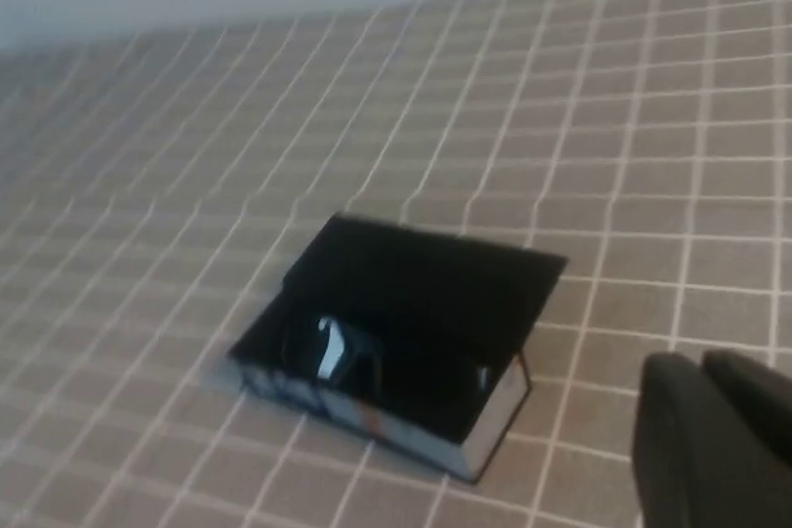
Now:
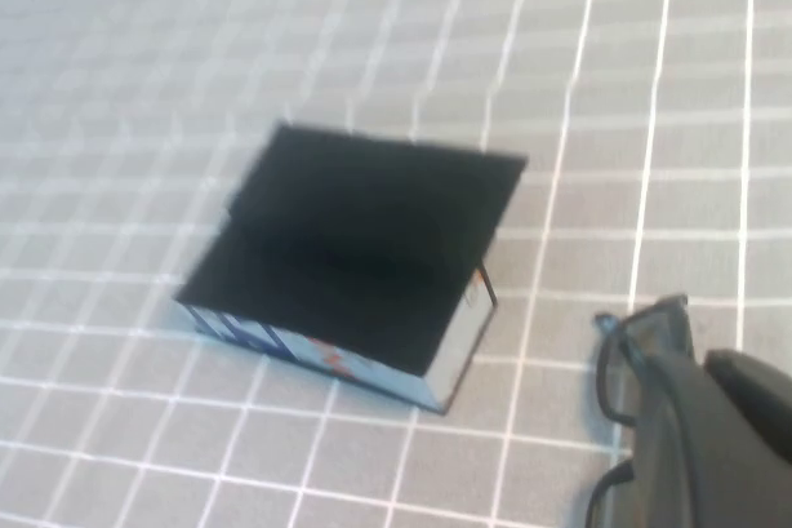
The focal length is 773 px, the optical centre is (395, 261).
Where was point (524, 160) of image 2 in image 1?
[566, 260]
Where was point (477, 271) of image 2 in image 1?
[517, 355]
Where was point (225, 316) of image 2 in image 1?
[273, 373]
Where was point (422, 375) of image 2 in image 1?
[459, 443]
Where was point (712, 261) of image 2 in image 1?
hidden
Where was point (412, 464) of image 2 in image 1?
[438, 526]
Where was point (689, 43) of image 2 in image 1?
[724, 177]
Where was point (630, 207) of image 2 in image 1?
[662, 312]
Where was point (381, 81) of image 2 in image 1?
[438, 185]
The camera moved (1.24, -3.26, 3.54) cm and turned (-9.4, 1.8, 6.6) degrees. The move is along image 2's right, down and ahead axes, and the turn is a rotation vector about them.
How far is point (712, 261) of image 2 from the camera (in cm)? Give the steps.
In image 1: hidden, so can't triangulate
Estimated depth ≈ 38.4 cm
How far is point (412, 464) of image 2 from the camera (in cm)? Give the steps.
In image 1: (438, 526)
Lens distortion: small
Corrected for the turn = (438, 526) rotated by (9.4, -1.8, -6.6) degrees = (434, 386)
Shift in y = 386 - 464 = -78 px
Pixels from centre = 386 - 261 = 125 px
Depth = (focal length · move down - pixels from centre · move ahead) / shift = (773 · (-3.26) - 125 · 3.54) / (-78) = (-2519.98 - 442.5) / (-78) = -2962.48 / (-78) = 38.0 cm
